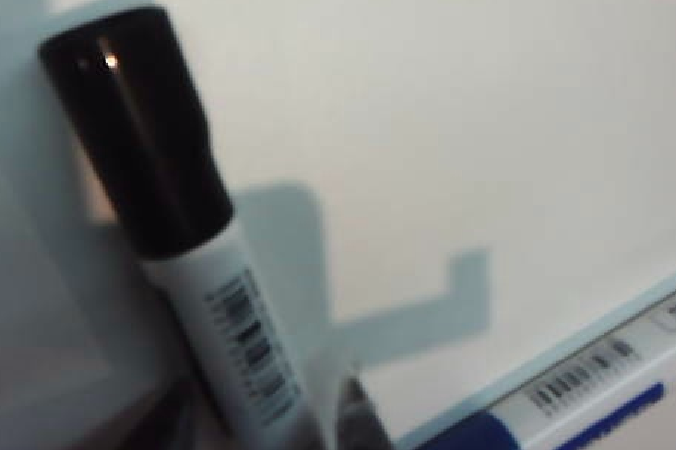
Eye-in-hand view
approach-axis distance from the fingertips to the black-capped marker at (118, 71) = 0.008m.
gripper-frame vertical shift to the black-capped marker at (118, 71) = Up: 0.047m.
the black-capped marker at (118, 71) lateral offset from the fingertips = Left: 0.016m.
